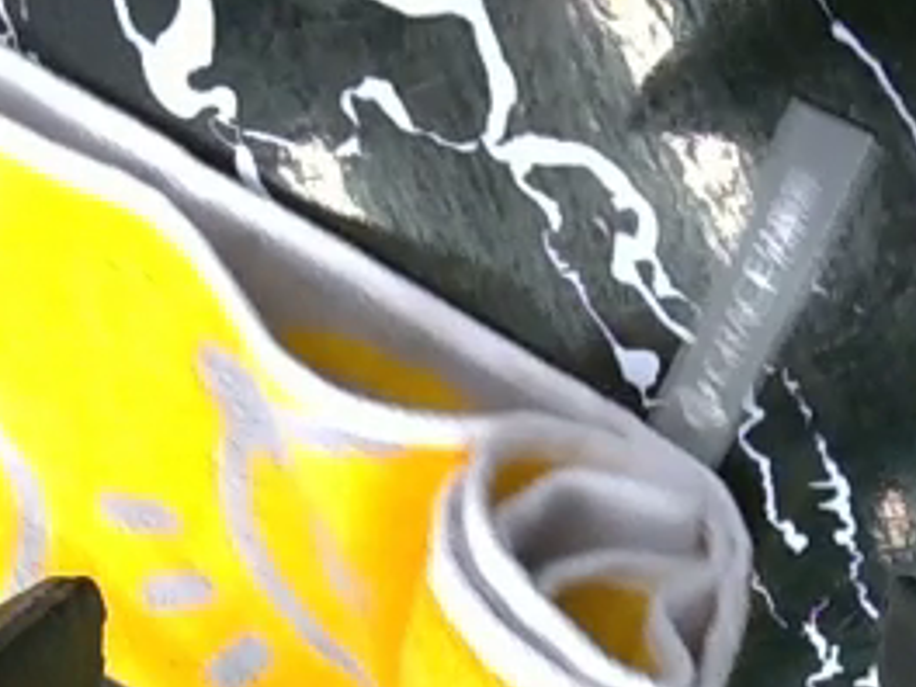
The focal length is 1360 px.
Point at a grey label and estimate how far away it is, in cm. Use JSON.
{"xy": [824, 154], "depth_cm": 19.1}
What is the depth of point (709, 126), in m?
0.196
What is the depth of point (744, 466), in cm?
22.1
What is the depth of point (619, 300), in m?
0.215
